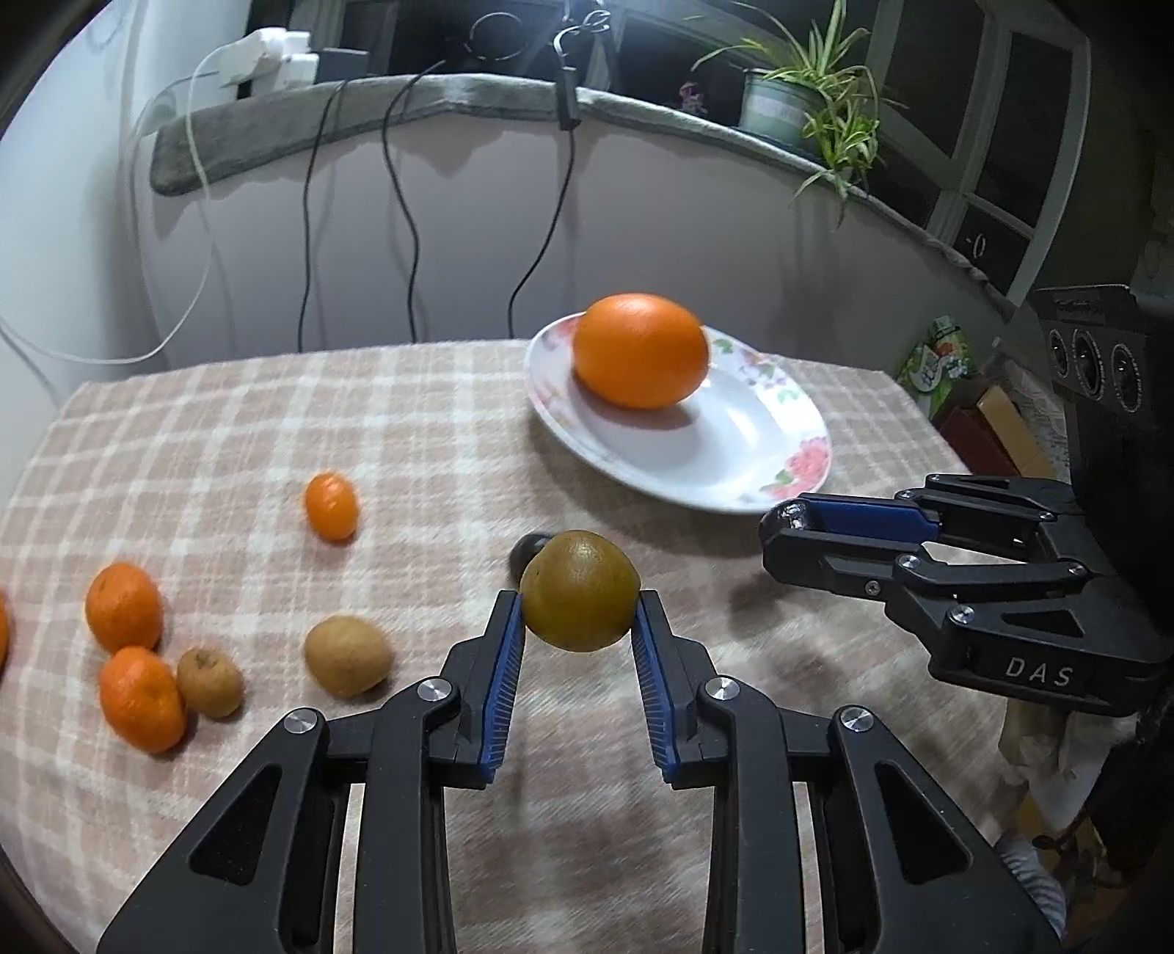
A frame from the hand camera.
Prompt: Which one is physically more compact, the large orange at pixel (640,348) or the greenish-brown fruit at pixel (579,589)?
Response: greenish-brown fruit

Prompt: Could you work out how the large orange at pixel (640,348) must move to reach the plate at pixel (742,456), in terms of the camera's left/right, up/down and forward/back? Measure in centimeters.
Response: right: 6.3; down: 5.1; forward: 3.0

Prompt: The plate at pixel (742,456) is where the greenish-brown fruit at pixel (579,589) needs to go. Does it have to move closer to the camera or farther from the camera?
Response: farther

